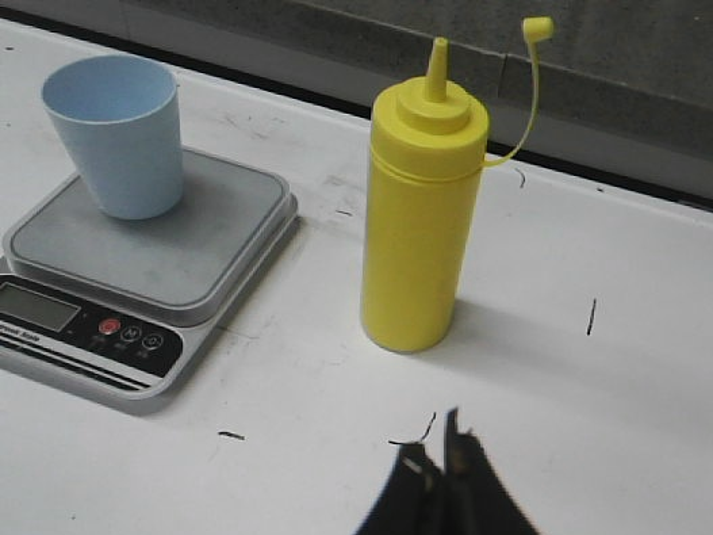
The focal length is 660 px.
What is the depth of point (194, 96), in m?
0.618
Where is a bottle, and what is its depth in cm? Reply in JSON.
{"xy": [428, 134], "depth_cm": 33.1}
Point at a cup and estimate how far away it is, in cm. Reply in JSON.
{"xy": [110, 104], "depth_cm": 43.3}
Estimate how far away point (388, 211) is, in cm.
35.9
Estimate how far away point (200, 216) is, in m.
0.458
